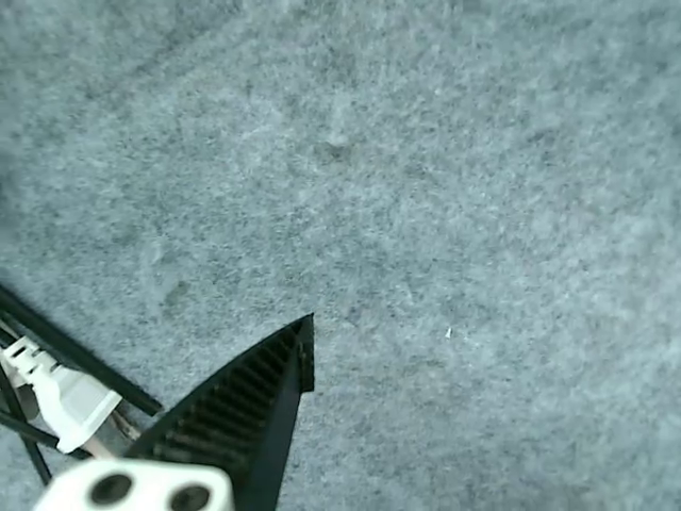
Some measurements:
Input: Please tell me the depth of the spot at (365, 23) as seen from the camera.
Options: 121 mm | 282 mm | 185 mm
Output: 121 mm
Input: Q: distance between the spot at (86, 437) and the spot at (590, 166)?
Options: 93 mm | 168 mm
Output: 168 mm
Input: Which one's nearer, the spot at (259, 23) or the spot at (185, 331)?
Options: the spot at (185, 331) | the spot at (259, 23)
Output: the spot at (259, 23)
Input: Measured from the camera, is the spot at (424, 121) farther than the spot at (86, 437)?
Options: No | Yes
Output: No
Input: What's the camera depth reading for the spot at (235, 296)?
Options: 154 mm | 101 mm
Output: 154 mm
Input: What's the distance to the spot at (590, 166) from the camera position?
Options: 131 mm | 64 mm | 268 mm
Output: 131 mm
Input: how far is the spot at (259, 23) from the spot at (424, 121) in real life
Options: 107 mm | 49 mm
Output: 49 mm
